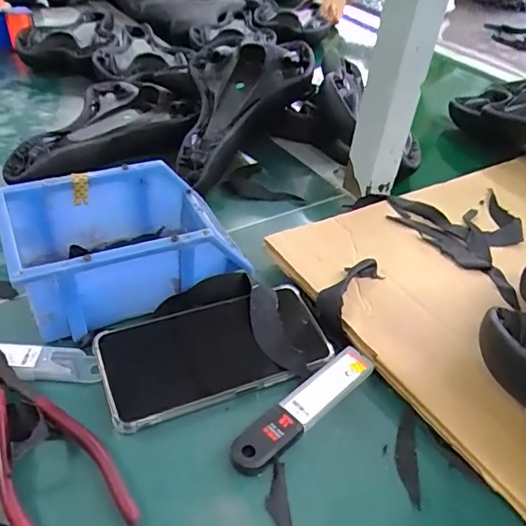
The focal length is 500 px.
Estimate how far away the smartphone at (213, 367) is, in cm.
37.5
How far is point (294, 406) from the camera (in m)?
0.346
